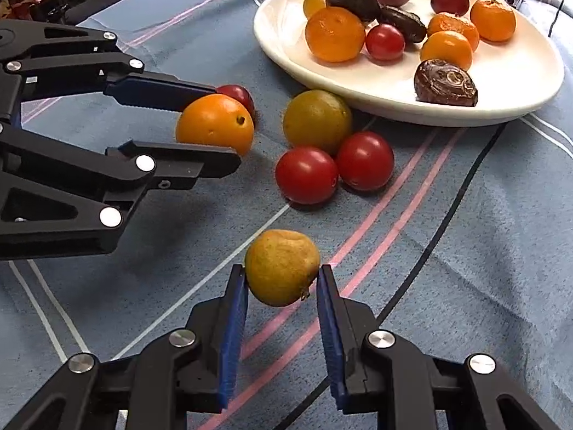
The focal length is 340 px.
The yellow-green fruit @ (281, 262) has a width of 25 mm.
The z-distance from the camera to the orange @ (215, 119) is 151 mm.
In this photo, of the yellow-green fruit @ (281, 262) and the white plate, the one closer to the camera is the yellow-green fruit.
Straight-line distance, the white plate @ (519, 74) to the orange @ (215, 119): 238 mm.
